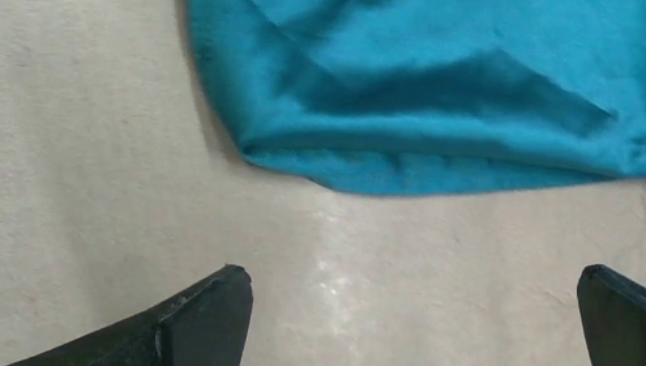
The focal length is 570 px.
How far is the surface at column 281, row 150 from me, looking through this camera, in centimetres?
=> Estimated at 19.2 centimetres.
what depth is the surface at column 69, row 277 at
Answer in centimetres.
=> 17.3 centimetres or so.
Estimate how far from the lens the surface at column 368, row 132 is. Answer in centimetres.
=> Close to 19.7 centimetres.
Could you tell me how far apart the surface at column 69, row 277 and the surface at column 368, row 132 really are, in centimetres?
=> Looks like 10.0 centimetres.
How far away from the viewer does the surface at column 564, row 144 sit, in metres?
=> 0.239 metres.
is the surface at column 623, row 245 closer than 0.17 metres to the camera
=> no
